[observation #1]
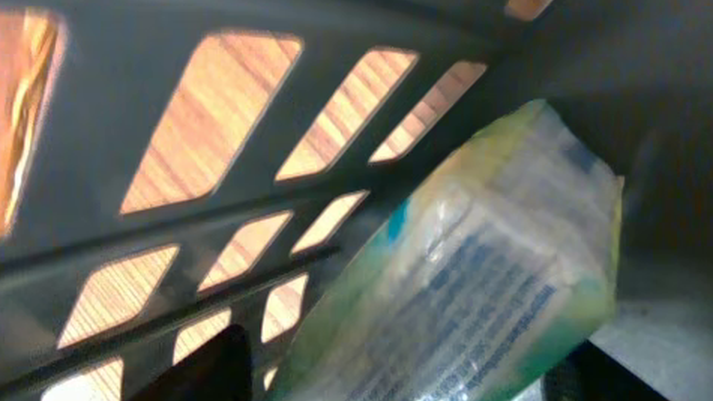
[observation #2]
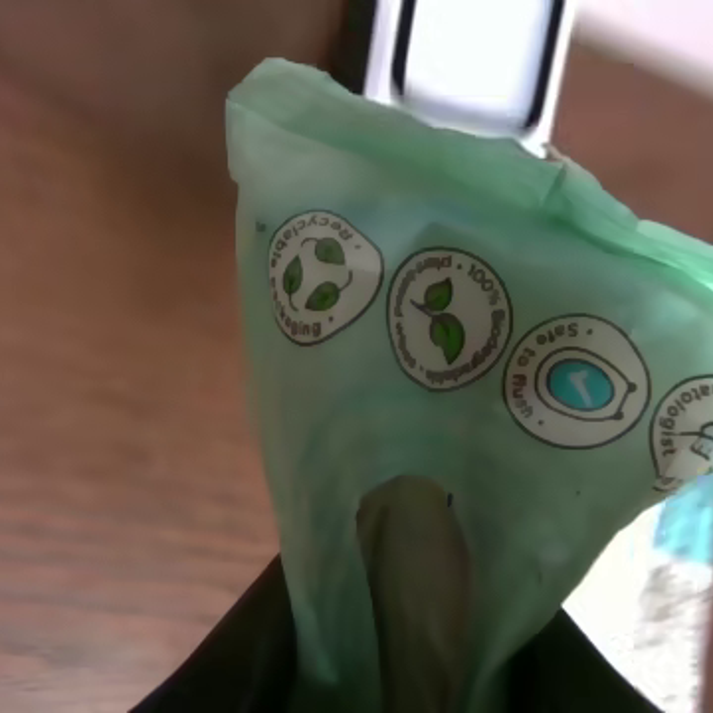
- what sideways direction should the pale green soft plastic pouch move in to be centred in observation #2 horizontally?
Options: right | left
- left
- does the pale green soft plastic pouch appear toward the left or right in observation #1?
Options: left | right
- right
